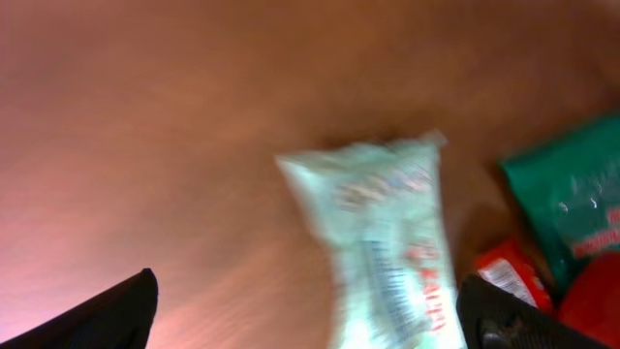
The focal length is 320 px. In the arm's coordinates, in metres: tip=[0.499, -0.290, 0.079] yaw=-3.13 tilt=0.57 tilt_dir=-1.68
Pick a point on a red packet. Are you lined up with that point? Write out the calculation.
Red packet: at (505, 266)
Going straight down, the gripper lands at: (295, 254)
Error right in the picture: about 0.123 m
Error up in the picture: about -0.005 m
Picture right, in the arm's axes = (cos(yaw), sin(yaw)) = (cos(-3.13), sin(-3.13)) = (-1.000, -0.012)
Picture up, in the arm's axes = (-sin(yaw), cos(yaw)) = (0.012, -1.000)
Move = error right * picture right + error up * picture up = 0.123 * (-1.000, -0.012) + (-0.005) * (0.012, -1.000) = (-0.123, 0.004) m
Target = tip + move = (0.499, -0.290) + (-0.123, 0.004) = (0.376, -0.286) m
Distance to move = sqrt((-0.123)^2 + 0.004^2) = 0.123 m
Lined up (within 0.02 m)? 0.123 >= 0.02, so no
